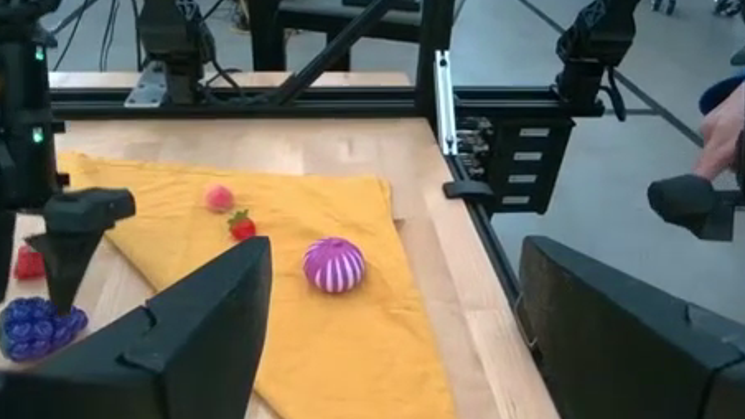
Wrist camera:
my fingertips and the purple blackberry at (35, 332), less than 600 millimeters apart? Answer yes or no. Yes
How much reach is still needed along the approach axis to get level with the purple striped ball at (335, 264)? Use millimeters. 321 millimeters
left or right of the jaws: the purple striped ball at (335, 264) Left
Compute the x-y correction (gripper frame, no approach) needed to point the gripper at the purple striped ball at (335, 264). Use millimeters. Left: 26 millimeters, down: 185 millimeters
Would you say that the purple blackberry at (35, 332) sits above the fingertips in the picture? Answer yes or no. No
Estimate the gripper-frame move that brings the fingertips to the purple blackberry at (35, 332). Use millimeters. Left: 250 millimeters, down: 196 millimeters, forward: 237 millimeters
